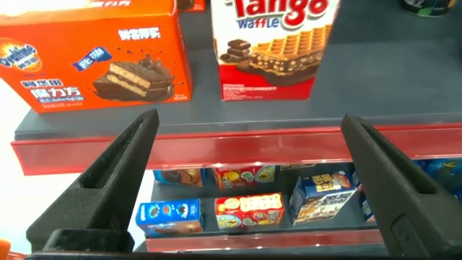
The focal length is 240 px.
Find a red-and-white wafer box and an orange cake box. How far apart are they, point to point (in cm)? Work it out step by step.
Red-and-white wafer box: pixel (271, 43), depth ≈ 19.8 cm
Orange cake box: pixel (94, 53), depth ≈ 19.8 cm
Offset in the image plane ≈ 14.6 cm
Depth offset = 19.8 - 19.8 = 0.0 cm
Straight-line distance = sqrt(offset in the image plane^2 + depth offset^2) = sqrt(14.6^2 + 0.0^2) = 14.6 cm
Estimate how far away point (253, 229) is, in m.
0.505
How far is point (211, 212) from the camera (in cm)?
53.5
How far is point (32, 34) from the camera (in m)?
0.184
